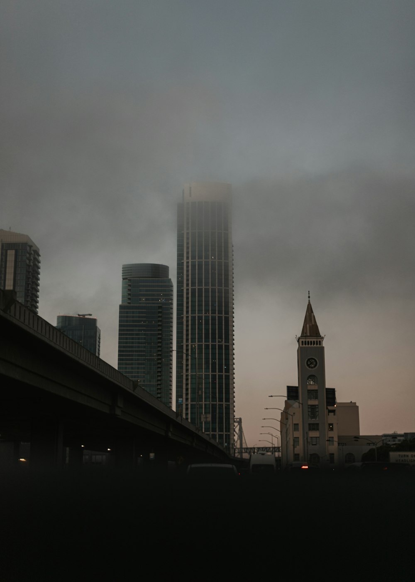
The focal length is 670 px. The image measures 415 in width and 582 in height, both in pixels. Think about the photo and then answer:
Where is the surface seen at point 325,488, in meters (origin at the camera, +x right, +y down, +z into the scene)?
(3.90, 6.50, 22.22)

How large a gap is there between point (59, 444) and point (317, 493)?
34349 millimetres

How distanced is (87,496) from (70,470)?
17.7 m

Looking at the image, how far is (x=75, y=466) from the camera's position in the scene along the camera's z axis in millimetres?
56062

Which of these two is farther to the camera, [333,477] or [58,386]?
[58,386]

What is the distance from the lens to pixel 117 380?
47656mm

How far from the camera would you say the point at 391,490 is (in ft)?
68.7

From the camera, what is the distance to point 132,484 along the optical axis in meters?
23.1

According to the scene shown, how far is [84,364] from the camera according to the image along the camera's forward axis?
125 feet

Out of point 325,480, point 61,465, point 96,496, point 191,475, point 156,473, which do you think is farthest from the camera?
point 61,465

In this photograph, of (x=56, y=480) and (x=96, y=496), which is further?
(x=56, y=480)

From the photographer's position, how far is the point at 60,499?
16.2m

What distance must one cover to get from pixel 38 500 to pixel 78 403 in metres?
27.6

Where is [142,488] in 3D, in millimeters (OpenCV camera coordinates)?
(-2011, 6150, 21031)

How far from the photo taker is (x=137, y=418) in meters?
60.0

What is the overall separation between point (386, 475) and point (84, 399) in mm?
20104

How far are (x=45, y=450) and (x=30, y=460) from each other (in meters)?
1.41

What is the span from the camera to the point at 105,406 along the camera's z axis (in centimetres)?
4947

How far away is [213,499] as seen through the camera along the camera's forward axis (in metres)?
16.6

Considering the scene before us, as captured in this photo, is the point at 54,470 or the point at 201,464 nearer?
the point at 201,464

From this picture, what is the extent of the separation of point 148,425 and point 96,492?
47169mm

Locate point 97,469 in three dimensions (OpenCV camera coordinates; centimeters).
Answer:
(-665, 1077, 4088)

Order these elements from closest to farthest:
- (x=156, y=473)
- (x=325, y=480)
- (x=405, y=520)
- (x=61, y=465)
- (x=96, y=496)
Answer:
(x=405, y=520)
(x=96, y=496)
(x=325, y=480)
(x=156, y=473)
(x=61, y=465)
